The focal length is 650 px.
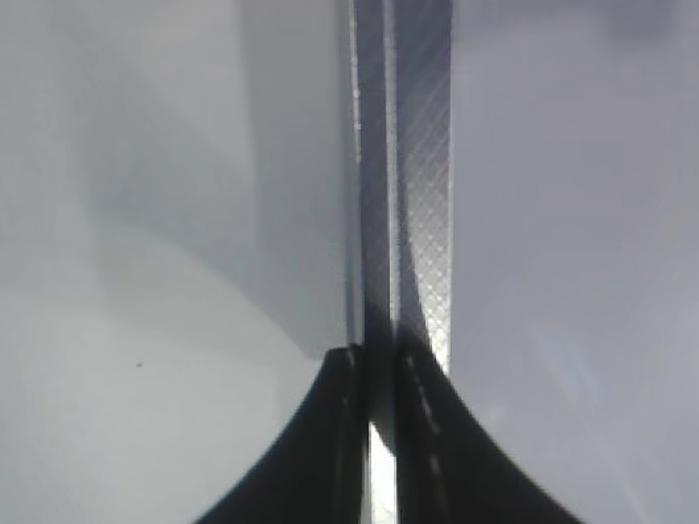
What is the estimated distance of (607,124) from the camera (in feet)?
0.36

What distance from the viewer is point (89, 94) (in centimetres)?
11.6

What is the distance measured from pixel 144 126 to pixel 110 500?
88 millimetres

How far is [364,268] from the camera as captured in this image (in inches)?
4.43

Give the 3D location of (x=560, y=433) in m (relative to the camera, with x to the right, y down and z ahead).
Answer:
(0.043, 0.035, 0.135)

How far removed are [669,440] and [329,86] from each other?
102mm

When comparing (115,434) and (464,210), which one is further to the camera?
(115,434)

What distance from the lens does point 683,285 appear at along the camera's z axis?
4.83 inches

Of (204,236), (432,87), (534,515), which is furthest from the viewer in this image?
(204,236)

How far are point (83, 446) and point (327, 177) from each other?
0.08 m

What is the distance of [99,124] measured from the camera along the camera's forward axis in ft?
0.39

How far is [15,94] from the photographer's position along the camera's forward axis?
0.11 m

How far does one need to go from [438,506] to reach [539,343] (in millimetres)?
60

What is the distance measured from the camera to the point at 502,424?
0.13 meters

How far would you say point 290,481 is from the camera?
0.08 meters

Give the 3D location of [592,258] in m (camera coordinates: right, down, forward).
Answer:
(0.044, -0.001, 0.118)

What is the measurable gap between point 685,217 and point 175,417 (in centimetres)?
11.2

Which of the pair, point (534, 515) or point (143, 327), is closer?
point (534, 515)

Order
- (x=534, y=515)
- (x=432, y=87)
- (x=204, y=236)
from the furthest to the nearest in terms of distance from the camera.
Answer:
(x=204, y=236), (x=432, y=87), (x=534, y=515)

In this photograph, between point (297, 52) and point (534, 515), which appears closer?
point (534, 515)

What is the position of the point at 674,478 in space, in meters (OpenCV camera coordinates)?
(0.071, 0.047, 0.144)

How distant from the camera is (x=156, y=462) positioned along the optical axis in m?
0.15

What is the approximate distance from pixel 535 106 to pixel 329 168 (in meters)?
0.04
